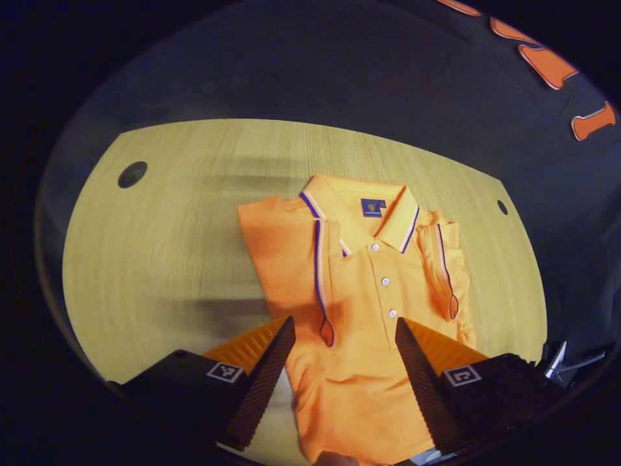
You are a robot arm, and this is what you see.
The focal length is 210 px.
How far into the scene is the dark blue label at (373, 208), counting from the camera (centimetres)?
28.2 cm.
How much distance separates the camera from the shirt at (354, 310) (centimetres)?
20.4 cm.
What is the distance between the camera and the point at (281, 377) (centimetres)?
15.6 cm.
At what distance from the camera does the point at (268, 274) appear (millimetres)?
207 mm.
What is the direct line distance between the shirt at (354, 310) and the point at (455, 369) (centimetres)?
15.4 cm.
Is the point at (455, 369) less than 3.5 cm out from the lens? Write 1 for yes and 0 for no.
0
